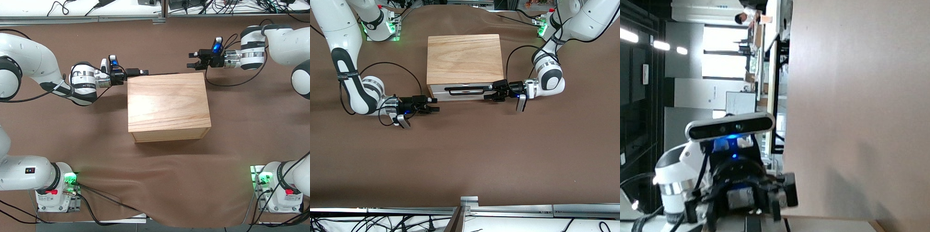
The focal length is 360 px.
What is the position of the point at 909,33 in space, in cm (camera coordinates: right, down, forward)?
(14.2, -8.8, 38.6)

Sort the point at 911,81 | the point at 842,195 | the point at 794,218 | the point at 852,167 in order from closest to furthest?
the point at 911,81
the point at 794,218
the point at 852,167
the point at 842,195

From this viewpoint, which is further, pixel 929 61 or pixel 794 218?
pixel 794 218

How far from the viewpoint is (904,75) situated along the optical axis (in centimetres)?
39.4

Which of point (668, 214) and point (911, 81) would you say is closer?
point (911, 81)

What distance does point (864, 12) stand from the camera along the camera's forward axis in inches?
21.34

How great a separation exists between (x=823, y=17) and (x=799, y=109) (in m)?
0.380

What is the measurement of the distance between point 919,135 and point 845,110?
0.871 ft

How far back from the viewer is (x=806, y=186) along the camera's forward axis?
0.942m

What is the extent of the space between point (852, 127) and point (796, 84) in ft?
2.209

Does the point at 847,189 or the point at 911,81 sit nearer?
the point at 911,81

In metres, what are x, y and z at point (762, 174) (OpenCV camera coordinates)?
(-0.016, 0.073, 0.441)

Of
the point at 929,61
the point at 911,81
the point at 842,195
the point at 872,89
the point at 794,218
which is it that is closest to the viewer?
the point at 929,61

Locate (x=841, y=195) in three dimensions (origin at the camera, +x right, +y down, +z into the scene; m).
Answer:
(0.112, 0.137, 0.617)

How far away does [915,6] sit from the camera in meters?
0.375

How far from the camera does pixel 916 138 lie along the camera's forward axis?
36.1 cm

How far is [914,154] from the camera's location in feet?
1.185

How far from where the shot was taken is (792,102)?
1.354m

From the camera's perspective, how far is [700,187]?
47.6 cm

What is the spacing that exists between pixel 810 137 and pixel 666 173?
0.445m

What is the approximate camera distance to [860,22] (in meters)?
0.560

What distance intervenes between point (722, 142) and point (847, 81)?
257mm

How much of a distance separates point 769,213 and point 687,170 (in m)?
0.200
